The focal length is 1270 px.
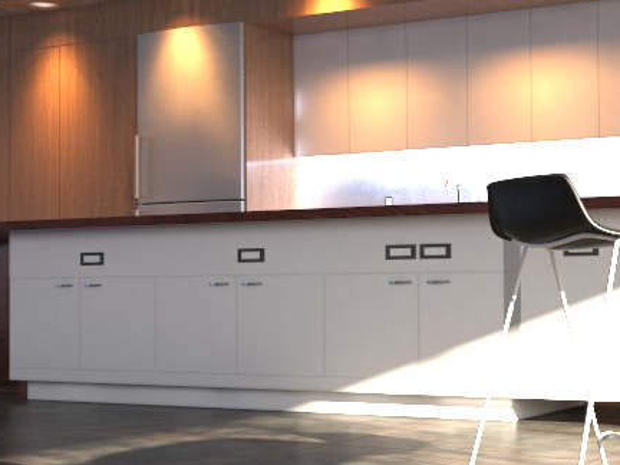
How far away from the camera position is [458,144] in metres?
8.68

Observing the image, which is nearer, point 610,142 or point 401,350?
point 401,350

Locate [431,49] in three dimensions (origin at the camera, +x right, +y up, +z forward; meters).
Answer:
(0.84, 1.27, 8.83)

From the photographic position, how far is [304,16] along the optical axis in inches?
348

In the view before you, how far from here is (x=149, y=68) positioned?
31.2ft

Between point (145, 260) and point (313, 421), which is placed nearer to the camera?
point (313, 421)

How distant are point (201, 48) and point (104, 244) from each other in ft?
8.97

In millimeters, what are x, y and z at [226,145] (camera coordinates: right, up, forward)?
(-572, 605, 9087)

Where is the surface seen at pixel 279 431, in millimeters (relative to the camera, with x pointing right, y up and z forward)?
(-123, -829, 5380)

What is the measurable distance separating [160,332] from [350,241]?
1.24m

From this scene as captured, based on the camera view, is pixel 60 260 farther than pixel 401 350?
Yes

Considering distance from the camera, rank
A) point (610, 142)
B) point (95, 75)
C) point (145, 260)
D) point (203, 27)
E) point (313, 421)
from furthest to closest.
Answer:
point (95, 75), point (203, 27), point (610, 142), point (145, 260), point (313, 421)

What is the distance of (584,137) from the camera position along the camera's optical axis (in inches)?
320

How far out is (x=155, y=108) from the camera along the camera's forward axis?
9.46m

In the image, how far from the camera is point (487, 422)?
5.48 meters

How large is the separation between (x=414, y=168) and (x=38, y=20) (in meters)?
3.22

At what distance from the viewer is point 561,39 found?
824cm

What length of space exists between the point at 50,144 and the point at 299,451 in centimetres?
593

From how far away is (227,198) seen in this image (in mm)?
9066

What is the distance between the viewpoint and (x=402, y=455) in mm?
4517

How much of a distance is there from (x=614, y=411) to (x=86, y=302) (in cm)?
284

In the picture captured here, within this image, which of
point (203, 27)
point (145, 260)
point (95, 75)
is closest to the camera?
point (145, 260)

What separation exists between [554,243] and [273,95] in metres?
6.92
